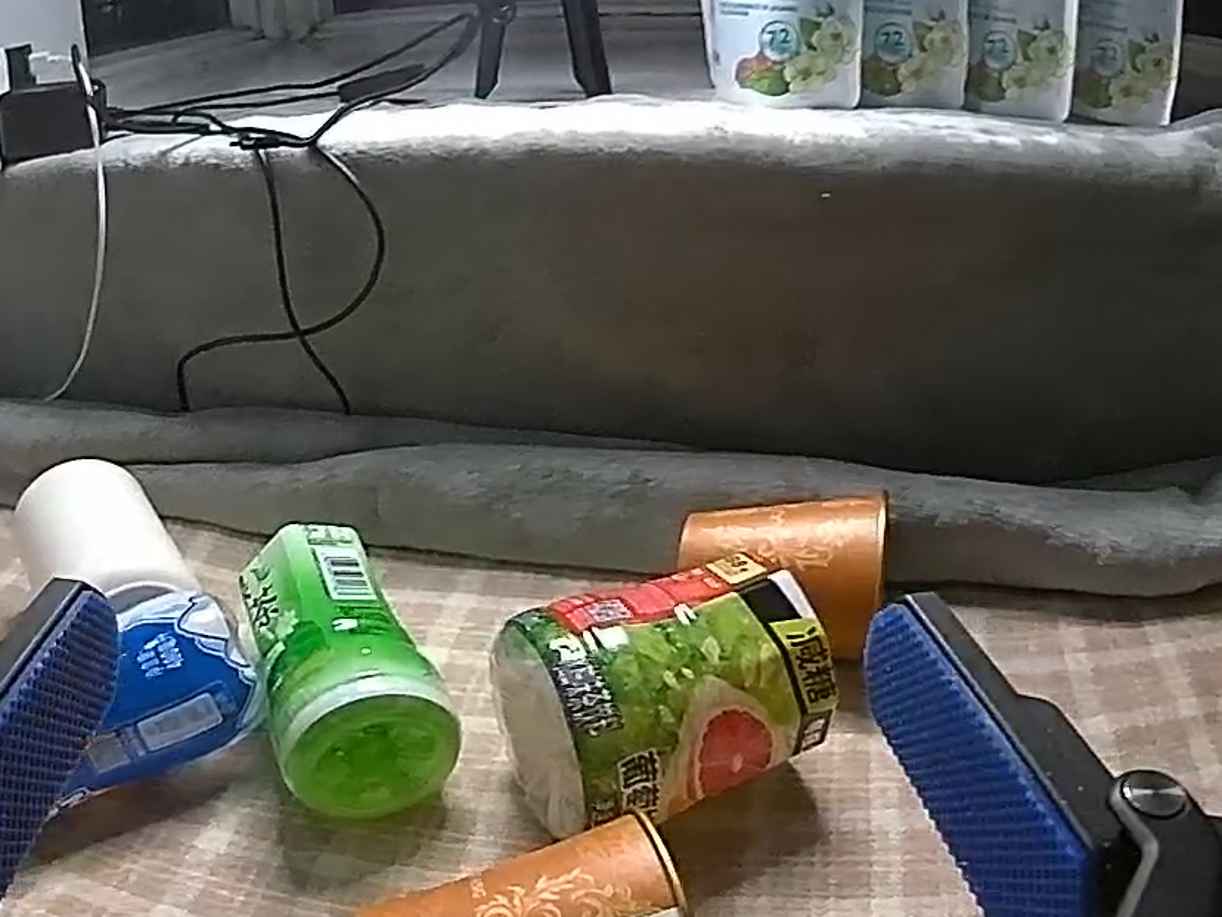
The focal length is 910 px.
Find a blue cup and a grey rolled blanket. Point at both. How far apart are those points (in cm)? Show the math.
Blue cup: pixel (164, 690), depth ≈ 29.1 cm
Grey rolled blanket: pixel (629, 490), depth ≈ 40.2 cm
Offset across the image ≈ 18.6 cm
Depth offset = 40.2 - 29.1 = 11.1 cm
Total distance = √(offset across the image² + depth offset²) = √(18.6² + 11.1²) = 21.7 cm
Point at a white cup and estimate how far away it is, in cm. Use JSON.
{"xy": [90, 520], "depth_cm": 36.0}
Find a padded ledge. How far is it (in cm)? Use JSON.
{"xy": [629, 276], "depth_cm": 40.4}
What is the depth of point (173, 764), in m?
0.297
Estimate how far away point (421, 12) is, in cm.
117.2
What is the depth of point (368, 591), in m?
0.337
